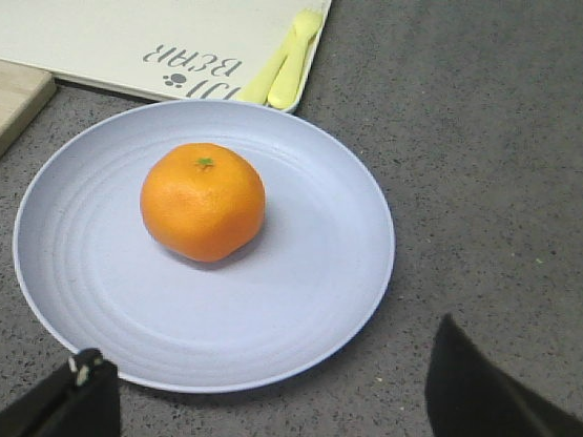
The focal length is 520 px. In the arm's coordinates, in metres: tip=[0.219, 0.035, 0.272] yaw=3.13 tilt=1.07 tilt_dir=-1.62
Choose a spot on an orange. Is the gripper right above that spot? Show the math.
Orange: pixel (203, 201)
Going straight down, the gripper lands: below the picture
Offset right in the picture ≈ -0.030 m
Offset up in the picture ≈ 0.155 m
Picture right, in the arm's axes = (cos(yaw), sin(yaw)) = (cos(3.13), sin(3.13)) = (-1.000, 0.012)
Picture up, in the arm's axes = (-sin(yaw), cos(yaw)) = (-0.012, -1.000)
Move = offset right × picture right + offset up × picture up = -0.030 × (-1.000, 0.012) + 0.155 × (-0.012, -1.000) = (0.028, -0.155) m
New position = tip + move = (0.219, 0.035) + (0.028, -0.155) = (0.247, -0.120) m
Length of the move = √(0.028² + (-0.155)²) = 0.158 m
Lined up (within 0.02 m)? 0.158 ≥ 0.02, so no
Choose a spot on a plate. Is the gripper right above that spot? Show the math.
Plate: pixel (115, 285)
Going straight down, the gripper lands: below the picture
Offset right in the picture ≈ -0.084 m
Offset up in the picture ≈ 0.133 m
Picture right, in the arm's axes = (cos(yaw), sin(yaw)) = (cos(3.13), sin(3.13)) = (-1.000, 0.012)
Picture up, in the arm's axes = (-sin(yaw), cos(yaw)) = (-0.012, -1.000)
Move = offset right × picture right + offset up × picture up = -0.084 × (-1.000, 0.012) + 0.133 × (-0.012, -1.000) = (0.082, -0.134) m
New position = tip + move = (0.219, 0.035) + (0.082, -0.134) = (0.301, -0.099) m
Length of the move = √(0.082² + (-0.134)²) = 0.157 m
Lined up (within 0.02 m)? 0.157 ≥ 0.02, so no
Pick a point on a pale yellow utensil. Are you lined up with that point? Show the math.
Pale yellow utensil: pixel (287, 66)
Going straight down, the gripper lands: below the picture
Offset right in the picture ≈ 0.030 m
Offset up in the picture ≈ 0.361 m
Picture right, in the arm's axes = (cos(yaw), sin(yaw)) = (cos(3.13), sin(3.13)) = (-1.000, 0.012)
Picture up, in the arm's axes = (-sin(yaw), cos(yaw)) = (-0.012, -1.000)
Move = offset right × picture right + offset up × picture up = 0.030 × (-1.000, 0.012) + 0.361 × (-0.012, -1.000) = (-0.034, -0.361) m
New position = tip + move = (0.219, 0.035) + (-0.034, -0.361) = (0.185, -0.326) m
Length of the move = √((-0.034)² + (-0.361)²) = 0.363 m
Lined up (within 0.02 m)? 0.363 ≥ 0.02, so no
